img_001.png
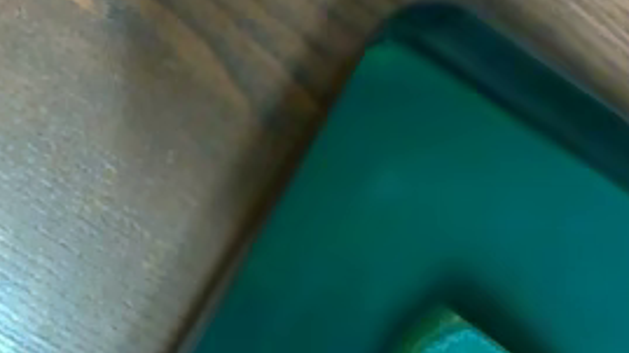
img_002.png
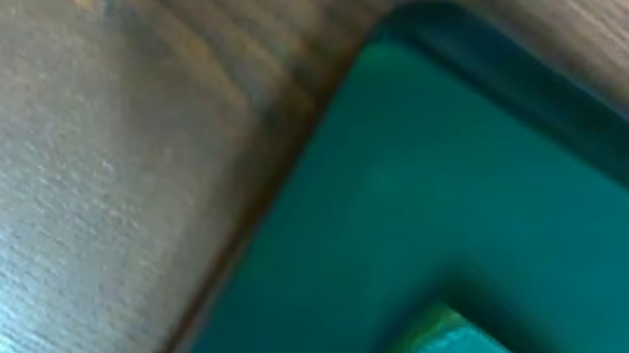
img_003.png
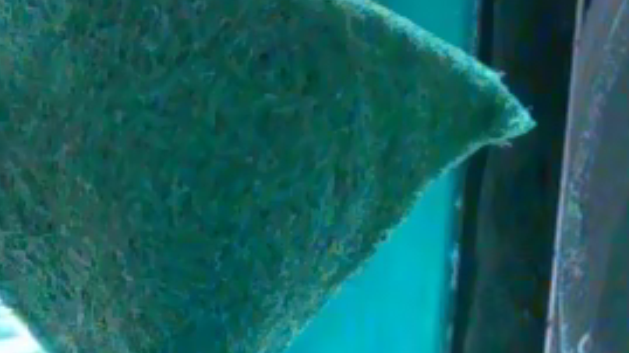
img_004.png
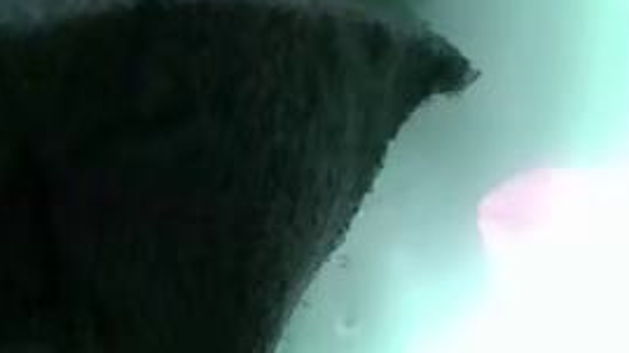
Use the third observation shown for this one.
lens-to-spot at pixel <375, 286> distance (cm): 20.0
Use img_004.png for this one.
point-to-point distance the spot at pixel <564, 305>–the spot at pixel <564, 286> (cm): 0.3
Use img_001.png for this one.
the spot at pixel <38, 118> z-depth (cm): 24.5
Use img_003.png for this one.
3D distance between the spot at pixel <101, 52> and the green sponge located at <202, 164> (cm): 1.8
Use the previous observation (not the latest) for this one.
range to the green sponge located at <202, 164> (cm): 8.3
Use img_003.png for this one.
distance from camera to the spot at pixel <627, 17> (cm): 20.5
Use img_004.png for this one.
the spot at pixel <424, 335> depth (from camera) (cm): 11.9
